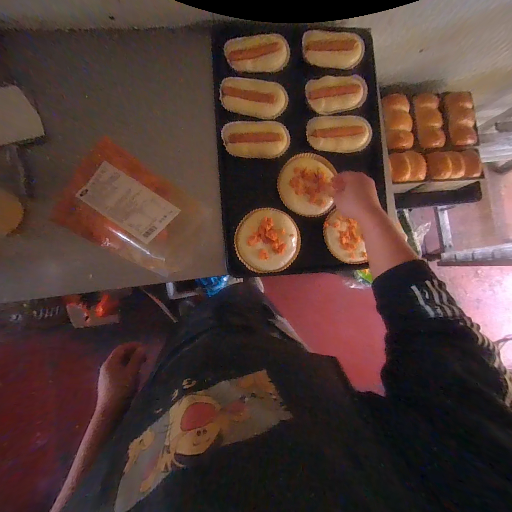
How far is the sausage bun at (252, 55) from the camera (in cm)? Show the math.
Endpoints: (224, 56), (289, 52)
True span ≈ 15.5 cm
Span in the image = √((289 − 224)² + (56 − 52)²) = 65 px
Focal length ≈ 250 px
Distance = focal length × true span ÷ span in the image = 250 × 15.5 ÷ 65 = 59.6 cm
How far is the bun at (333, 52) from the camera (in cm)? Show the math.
Endpoints: (302, 48), (364, 52)
True span ≈ 15.3 cm
Span in the image = √((364 − 302)² + (52 − 48)²) = 62 px
Distance = focal length × true span ÷ span in the image = 250 × 15.3 ÷ 62 = 61.7 cm
